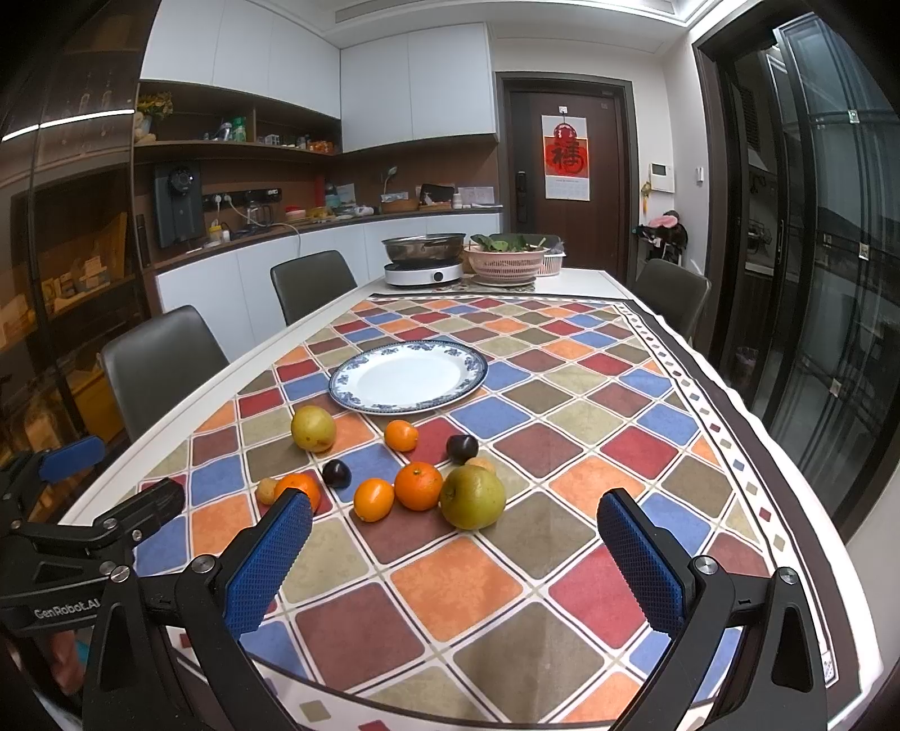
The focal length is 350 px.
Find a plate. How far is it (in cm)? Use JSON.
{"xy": [414, 377], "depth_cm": 47.8}
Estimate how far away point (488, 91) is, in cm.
150.6
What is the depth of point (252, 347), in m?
1.22
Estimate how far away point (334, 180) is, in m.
2.16
